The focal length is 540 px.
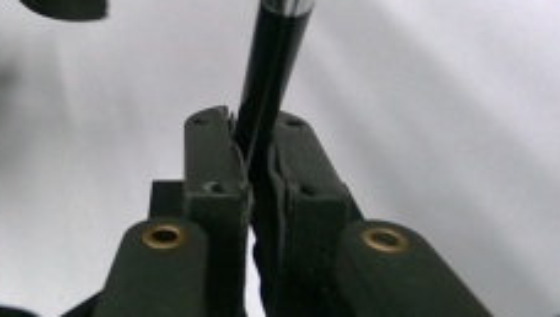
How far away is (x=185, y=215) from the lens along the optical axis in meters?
0.080

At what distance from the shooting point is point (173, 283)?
6.3 centimetres

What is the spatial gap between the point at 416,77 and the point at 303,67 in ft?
0.148

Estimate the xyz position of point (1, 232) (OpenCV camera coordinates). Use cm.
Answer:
(-12.6, 3.4, 22.9)

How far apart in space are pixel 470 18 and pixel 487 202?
0.078 m

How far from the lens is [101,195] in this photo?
0.224 meters

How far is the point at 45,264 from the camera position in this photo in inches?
8.42

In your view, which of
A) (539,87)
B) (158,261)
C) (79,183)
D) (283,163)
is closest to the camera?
(158,261)

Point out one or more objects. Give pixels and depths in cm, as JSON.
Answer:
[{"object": "slim black-and-chrome pen", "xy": [283, 11], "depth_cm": 7.2}]

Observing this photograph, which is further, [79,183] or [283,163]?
[79,183]

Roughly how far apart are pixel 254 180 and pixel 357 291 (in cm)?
3.4

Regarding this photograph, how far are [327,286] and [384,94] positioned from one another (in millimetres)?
141

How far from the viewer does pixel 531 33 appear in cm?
20.8

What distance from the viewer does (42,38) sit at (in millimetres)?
293

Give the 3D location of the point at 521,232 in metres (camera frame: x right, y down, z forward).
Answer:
(0.070, 0.021, 0.175)

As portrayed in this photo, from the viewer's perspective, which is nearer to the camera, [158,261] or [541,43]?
[158,261]

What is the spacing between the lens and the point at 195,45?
25.4 centimetres

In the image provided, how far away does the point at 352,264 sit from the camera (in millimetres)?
70
